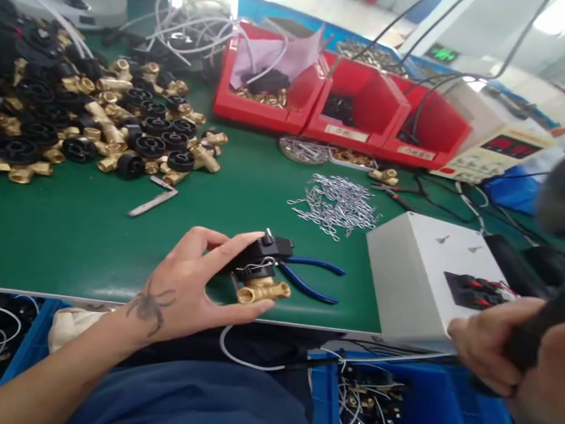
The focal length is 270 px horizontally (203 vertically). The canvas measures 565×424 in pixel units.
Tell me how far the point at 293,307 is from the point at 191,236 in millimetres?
167

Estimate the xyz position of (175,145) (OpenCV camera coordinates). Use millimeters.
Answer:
(-138, -112, 338)

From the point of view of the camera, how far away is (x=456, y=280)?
31.4 centimetres

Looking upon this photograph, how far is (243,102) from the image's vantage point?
462 millimetres

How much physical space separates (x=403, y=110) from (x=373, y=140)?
0.075 meters

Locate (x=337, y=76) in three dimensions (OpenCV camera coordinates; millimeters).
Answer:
(101, -371, 661)

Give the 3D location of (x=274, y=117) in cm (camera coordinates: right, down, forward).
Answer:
(-2.0, -20.5, 48.4)

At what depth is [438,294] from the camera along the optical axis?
0.970 feet

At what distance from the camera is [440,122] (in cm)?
66.5

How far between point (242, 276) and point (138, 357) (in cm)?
18.5

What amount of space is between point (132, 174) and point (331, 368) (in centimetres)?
82.3

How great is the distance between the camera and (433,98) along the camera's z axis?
0.710 meters

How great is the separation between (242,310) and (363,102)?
620 millimetres

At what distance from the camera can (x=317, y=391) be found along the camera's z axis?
71.5 centimetres

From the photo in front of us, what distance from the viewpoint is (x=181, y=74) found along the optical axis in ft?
1.797

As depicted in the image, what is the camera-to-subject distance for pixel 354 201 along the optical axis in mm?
481

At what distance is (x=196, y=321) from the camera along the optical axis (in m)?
0.178
